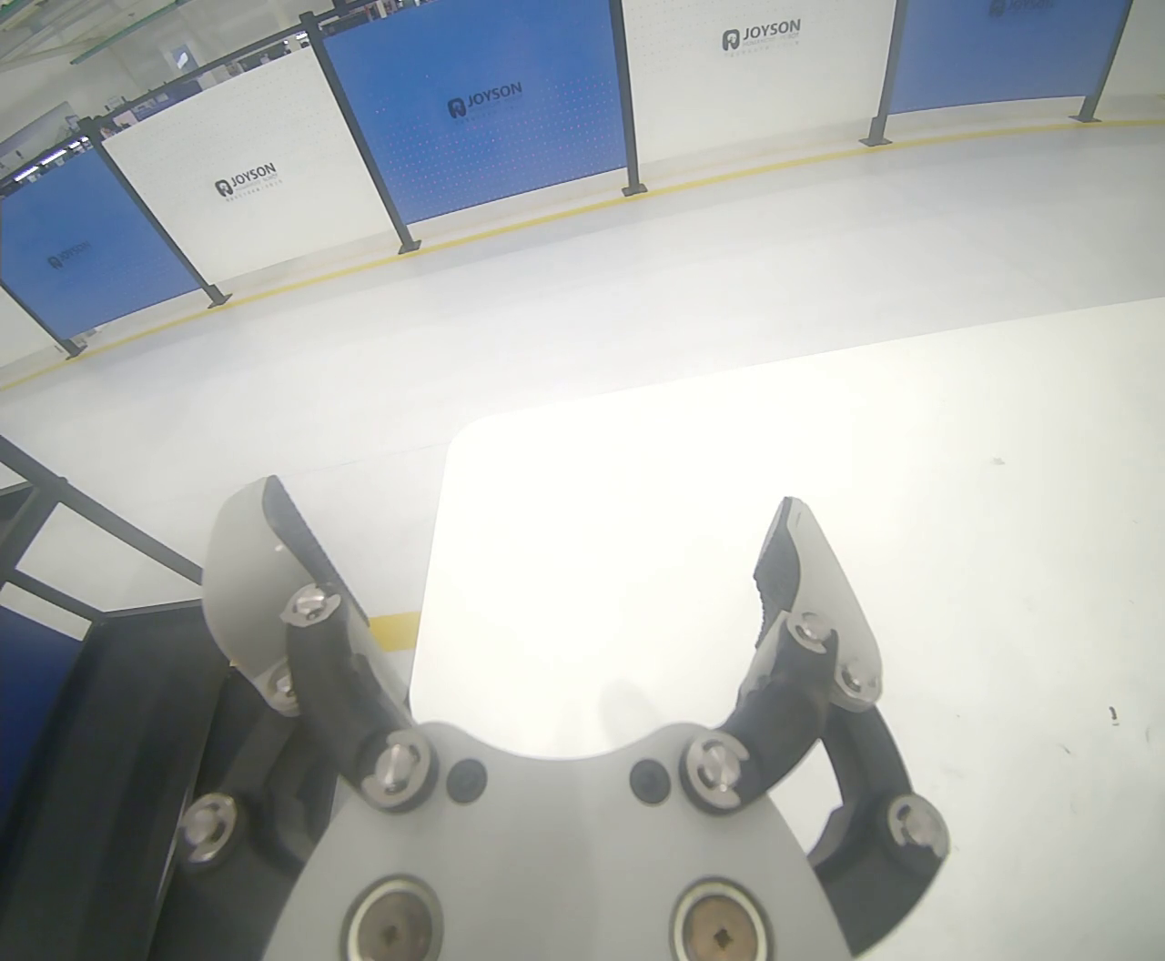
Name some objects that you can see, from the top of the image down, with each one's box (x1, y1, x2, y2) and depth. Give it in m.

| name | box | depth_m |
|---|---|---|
| blue partition panel | [325, 0, 625, 223] | 2.221 |
| white partition panel | [623, 0, 895, 163] | 2.215 |
| black metal frame | [609, 0, 647, 197] | 2.582 |
| black metal frame | [300, 13, 420, 254] | 1.887 |
| white partition panel | [106, 49, 391, 282] | 2.342 |

